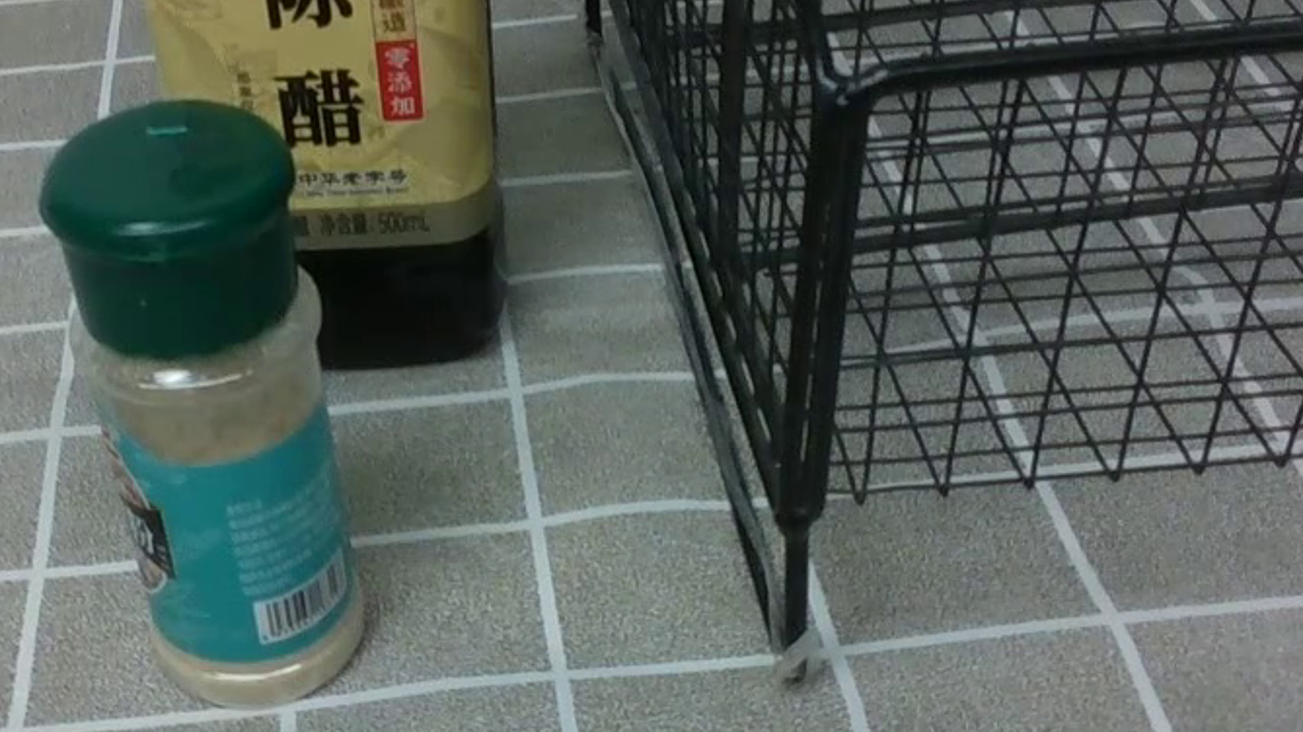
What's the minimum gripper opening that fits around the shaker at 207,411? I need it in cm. 3.4cm
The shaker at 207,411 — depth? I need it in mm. 256mm
